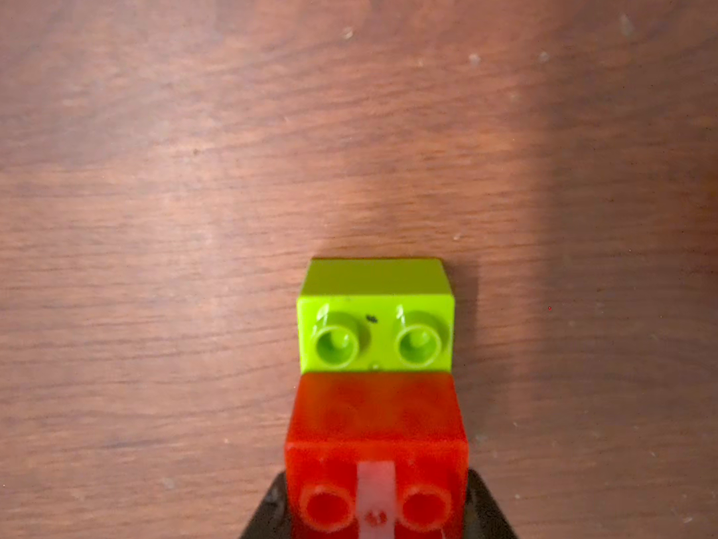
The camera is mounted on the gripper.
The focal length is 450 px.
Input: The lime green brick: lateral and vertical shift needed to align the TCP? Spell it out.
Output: left by zero centimetres / up by four centimetres
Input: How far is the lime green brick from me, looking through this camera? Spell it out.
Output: nine centimetres
